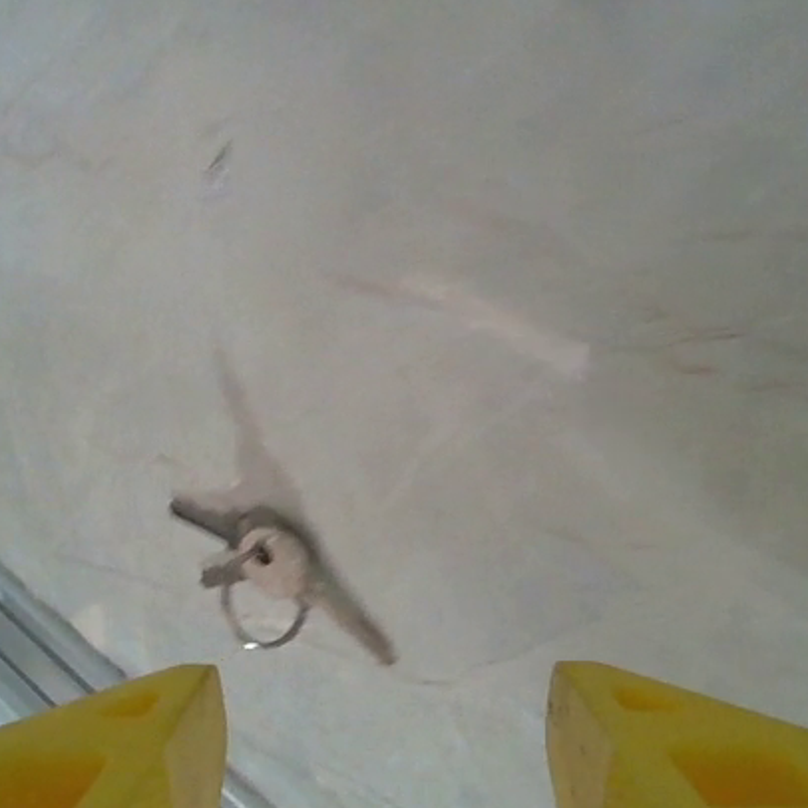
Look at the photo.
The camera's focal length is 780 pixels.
In camera coordinates, the key at <265, 576> has a depth of 17.6 cm.
In this image, the key at <265, 576> sits on the gripper's left.
